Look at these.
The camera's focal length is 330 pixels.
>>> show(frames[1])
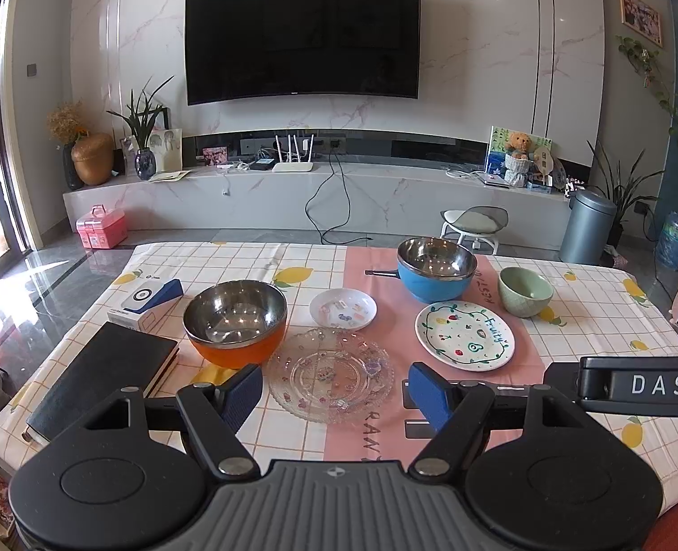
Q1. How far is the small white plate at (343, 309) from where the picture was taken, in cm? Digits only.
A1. 48.2

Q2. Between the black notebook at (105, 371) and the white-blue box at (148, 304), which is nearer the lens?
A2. black notebook

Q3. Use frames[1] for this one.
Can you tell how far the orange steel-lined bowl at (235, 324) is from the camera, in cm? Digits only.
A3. 39.0

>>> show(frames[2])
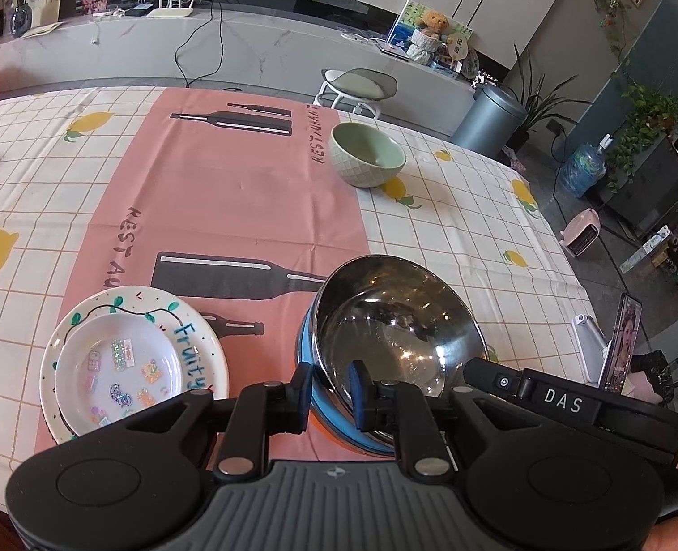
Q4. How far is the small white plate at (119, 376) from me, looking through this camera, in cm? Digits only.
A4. 18.3

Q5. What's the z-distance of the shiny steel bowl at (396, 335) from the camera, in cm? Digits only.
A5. 20.3

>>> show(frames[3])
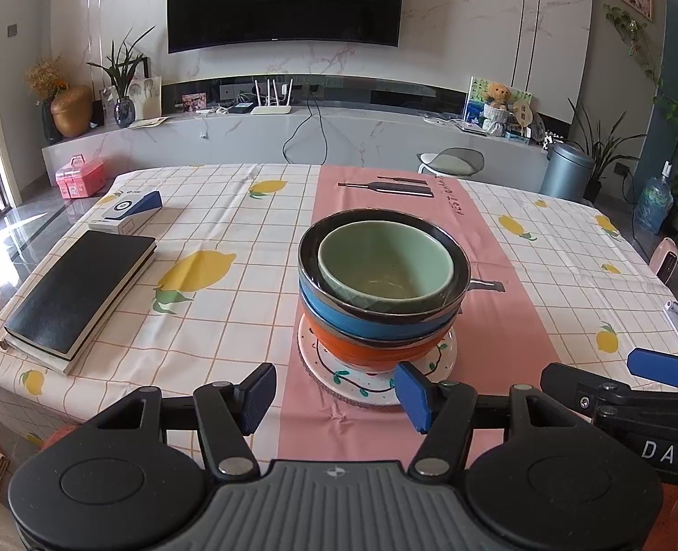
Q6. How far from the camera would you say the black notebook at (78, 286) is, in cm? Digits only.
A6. 30.6

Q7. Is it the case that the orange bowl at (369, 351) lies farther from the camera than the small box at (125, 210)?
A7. No.

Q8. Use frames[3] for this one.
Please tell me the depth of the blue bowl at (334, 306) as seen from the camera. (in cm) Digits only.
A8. 20.2

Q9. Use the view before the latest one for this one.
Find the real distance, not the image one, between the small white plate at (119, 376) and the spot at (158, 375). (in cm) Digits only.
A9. 2.9

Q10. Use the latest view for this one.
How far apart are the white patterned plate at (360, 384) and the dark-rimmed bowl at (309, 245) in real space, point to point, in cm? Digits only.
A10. 11.7

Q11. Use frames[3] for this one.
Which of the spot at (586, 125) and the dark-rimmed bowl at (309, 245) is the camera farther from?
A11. spot at (586, 125)

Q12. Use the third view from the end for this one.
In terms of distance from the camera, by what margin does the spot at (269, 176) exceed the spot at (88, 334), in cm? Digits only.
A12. 112.4

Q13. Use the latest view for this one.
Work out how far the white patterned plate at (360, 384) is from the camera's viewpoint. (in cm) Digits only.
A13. 25.7

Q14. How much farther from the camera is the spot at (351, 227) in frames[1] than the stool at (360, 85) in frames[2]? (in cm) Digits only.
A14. 49.4

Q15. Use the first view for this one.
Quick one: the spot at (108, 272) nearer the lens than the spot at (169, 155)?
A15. Yes.

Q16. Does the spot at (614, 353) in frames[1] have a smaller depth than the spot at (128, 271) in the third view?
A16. No.

